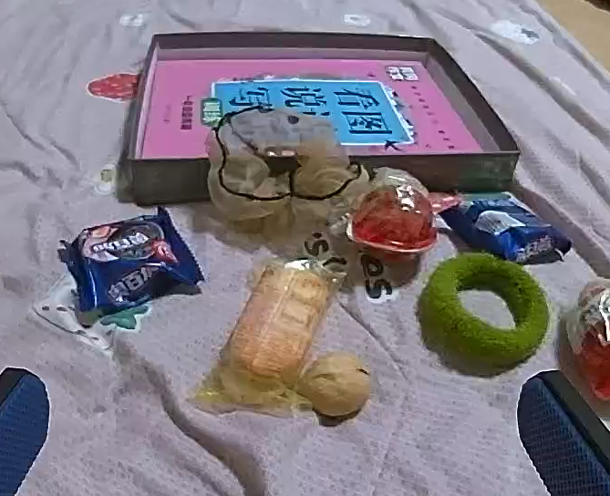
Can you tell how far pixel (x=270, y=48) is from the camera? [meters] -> 0.570 meters
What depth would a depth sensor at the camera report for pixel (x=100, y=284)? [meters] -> 0.303 meters
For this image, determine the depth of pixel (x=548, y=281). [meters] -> 0.349 meters
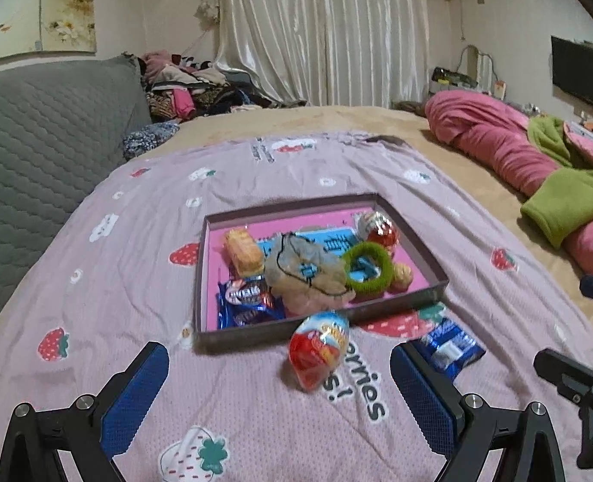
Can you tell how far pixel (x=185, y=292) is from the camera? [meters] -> 0.327 meters
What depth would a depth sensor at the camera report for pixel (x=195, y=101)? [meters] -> 1.535 meters
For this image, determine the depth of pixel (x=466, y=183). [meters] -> 0.598 meters
